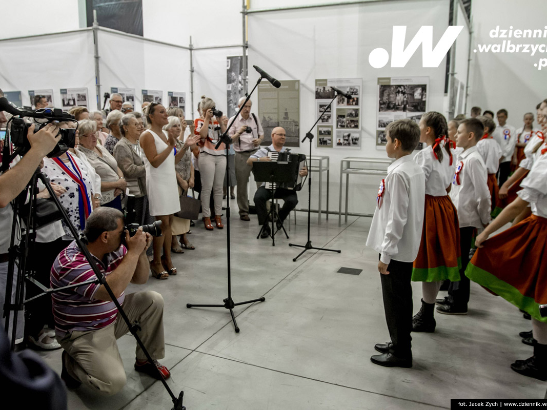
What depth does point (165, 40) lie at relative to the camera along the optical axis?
1087cm

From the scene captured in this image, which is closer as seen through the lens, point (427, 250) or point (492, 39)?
point (427, 250)

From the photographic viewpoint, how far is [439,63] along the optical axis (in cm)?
589

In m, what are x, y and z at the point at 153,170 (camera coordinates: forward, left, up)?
(4.10, 1.14, 0.32)

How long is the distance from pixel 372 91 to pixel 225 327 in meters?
4.37

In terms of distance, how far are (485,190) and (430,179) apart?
0.48 meters

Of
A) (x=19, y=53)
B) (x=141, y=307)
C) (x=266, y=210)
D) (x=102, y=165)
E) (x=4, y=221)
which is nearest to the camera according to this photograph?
(x=4, y=221)

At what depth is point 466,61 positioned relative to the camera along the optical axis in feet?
26.3

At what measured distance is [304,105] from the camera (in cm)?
664

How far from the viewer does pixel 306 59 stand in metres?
6.55

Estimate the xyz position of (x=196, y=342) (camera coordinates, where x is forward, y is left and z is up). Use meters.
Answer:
(3.04, 0.54, -0.96)

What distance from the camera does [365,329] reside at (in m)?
3.22

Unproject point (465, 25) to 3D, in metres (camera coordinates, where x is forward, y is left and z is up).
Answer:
(7.14, -3.18, 2.98)

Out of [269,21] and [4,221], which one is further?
[269,21]

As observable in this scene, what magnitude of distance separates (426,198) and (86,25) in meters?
10.0

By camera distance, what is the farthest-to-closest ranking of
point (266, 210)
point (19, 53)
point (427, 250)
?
point (19, 53)
point (266, 210)
point (427, 250)

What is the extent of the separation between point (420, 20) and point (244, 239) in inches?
151

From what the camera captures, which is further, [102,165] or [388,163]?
[388,163]

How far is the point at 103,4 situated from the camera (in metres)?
10.5

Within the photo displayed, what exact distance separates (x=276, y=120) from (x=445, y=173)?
3.98 m

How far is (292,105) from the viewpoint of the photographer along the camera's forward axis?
6678mm

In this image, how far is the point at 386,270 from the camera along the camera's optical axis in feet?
8.41

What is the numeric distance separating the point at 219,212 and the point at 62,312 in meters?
3.93
